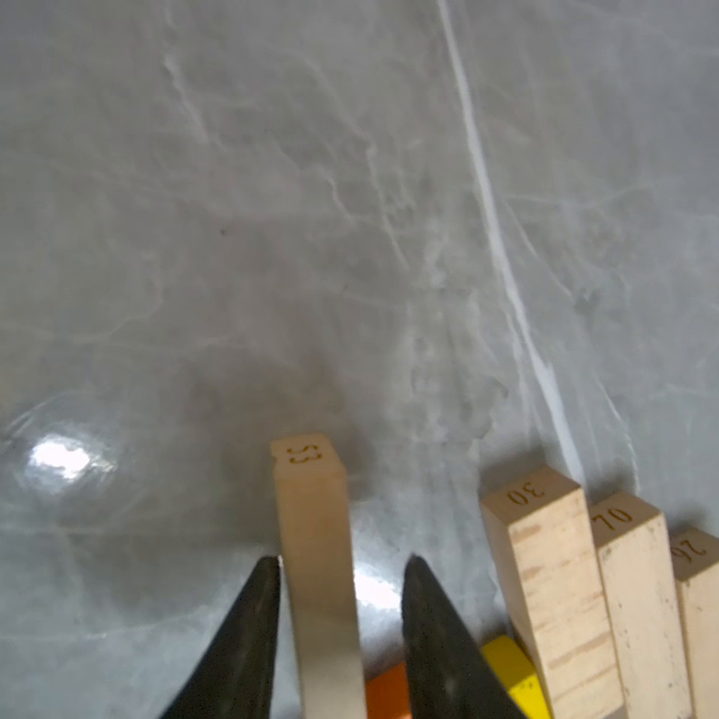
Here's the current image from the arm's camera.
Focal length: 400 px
Relative to my fingertips, how far to the side is the plain plank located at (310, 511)? 0.6 cm to the left
Measure how far the plain plank sits above or below the gripper's centerline in the wrist view. 2.2 cm up
